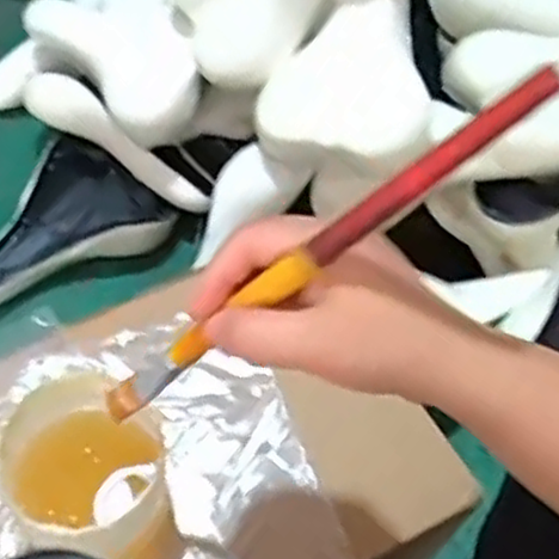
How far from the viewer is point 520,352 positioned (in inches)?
14.32

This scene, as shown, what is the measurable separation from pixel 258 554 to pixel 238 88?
19.18 inches

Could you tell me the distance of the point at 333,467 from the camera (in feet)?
1.858

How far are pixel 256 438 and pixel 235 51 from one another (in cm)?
42.3

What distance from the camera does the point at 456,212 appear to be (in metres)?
0.876

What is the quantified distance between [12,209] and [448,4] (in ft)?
1.769

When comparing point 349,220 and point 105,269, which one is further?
point 105,269

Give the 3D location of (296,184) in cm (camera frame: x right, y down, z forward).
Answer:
(1.6, -9.0, 82.6)

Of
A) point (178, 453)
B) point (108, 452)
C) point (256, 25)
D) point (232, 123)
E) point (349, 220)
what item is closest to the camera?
point (349, 220)

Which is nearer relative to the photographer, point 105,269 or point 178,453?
point 178,453

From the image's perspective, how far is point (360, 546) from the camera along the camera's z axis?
54.0 centimetres

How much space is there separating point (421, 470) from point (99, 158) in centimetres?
53.0

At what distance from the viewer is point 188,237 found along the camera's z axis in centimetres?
94.6

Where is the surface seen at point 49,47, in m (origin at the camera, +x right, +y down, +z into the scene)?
(-0.249, -0.251, 0.929)

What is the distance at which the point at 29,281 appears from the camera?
85.3 centimetres

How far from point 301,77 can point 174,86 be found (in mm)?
131

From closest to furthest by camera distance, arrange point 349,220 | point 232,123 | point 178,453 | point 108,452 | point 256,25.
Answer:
point 349,220 < point 108,452 < point 178,453 < point 256,25 < point 232,123

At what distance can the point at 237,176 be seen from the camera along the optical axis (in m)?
0.824

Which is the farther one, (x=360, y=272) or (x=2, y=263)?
(x=2, y=263)

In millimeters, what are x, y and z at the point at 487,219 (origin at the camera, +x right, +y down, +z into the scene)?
(202, -58, 849)

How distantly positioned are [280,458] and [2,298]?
41.3 cm

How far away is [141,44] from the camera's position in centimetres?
87.3

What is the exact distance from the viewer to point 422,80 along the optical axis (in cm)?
80.1
